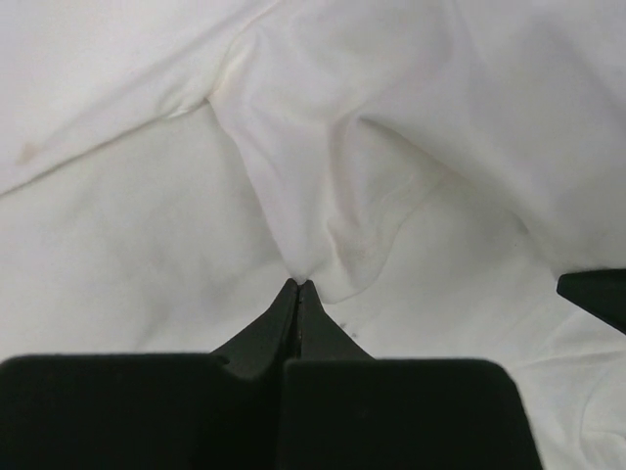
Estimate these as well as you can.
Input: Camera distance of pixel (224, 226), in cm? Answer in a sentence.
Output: Relative to the camera, pixel (224, 226) sits at a depth of 17.3 cm.
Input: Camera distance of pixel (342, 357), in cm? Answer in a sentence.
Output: Relative to the camera, pixel (342, 357) sits at a depth of 7.7 cm.
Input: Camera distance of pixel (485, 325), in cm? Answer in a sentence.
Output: Relative to the camera, pixel (485, 325) sits at a depth of 21.0 cm.
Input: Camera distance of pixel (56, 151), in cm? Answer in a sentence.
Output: Relative to the camera, pixel (56, 151) sits at a depth of 15.2 cm.
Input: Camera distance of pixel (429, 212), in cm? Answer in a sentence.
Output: Relative to the camera, pixel (429, 212) sits at a depth of 18.1 cm.
